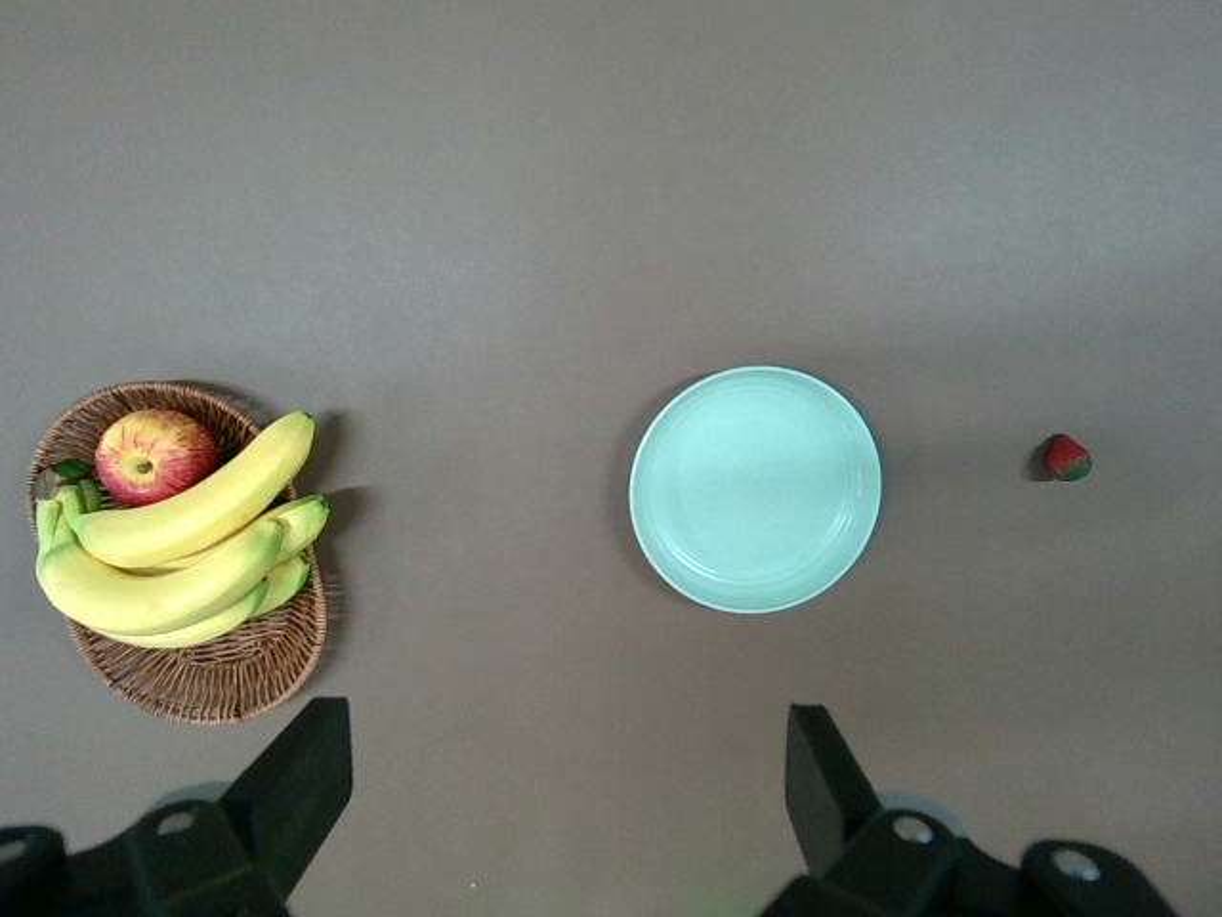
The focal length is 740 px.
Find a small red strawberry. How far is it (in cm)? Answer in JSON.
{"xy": [1066, 459], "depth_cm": 58.2}
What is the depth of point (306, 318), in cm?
56.7
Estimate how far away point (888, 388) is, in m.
0.590
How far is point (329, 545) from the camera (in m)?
0.603
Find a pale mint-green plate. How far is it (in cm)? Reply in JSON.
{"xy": [757, 476], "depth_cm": 59.7}
